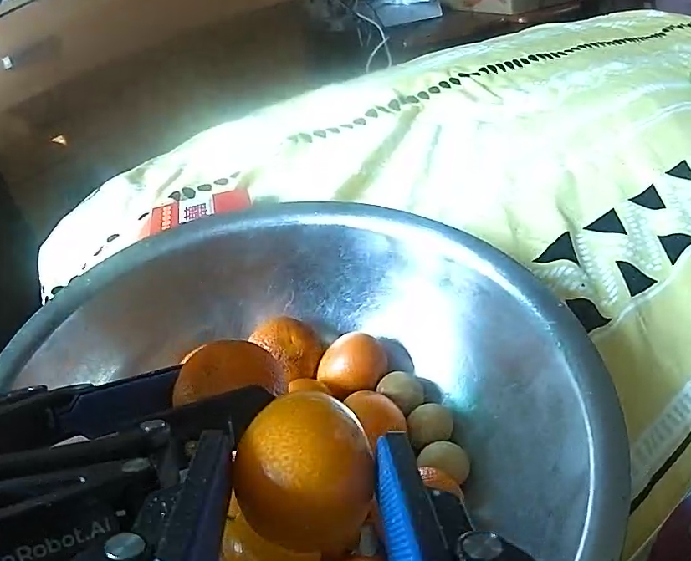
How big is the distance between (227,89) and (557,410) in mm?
1090

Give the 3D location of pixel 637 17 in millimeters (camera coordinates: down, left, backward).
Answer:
(-583, -645, -885)

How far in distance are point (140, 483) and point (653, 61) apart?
0.895 m

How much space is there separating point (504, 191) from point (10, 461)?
1.357 feet

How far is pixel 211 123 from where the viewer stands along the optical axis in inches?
44.10

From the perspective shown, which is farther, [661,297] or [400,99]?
[400,99]

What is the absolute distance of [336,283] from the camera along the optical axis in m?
0.292

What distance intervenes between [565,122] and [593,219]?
0.616 feet

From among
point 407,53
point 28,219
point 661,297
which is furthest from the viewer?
point 407,53

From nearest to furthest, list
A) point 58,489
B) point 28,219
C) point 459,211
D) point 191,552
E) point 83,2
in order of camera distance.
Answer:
1. point 191,552
2. point 58,489
3. point 459,211
4. point 83,2
5. point 28,219

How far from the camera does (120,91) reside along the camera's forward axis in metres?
0.961

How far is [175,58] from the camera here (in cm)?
98.5

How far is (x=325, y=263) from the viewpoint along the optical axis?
29.1 cm

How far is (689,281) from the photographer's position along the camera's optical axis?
0.324 m

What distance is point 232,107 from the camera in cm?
113.2

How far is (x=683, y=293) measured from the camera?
0.316 m

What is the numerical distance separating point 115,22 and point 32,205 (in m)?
0.447

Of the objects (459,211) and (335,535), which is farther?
(459,211)

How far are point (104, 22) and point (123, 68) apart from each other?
11.8 cm

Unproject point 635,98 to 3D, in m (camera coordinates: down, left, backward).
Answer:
(-0.242, -0.379, -0.563)

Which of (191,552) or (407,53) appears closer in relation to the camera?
(191,552)

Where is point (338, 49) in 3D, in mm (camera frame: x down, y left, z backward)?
(-601, 8, -1245)

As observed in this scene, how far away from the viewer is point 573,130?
0.508m
